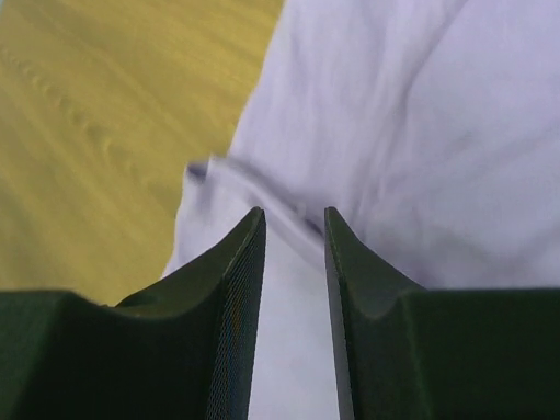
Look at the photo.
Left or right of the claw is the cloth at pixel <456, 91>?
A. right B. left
A
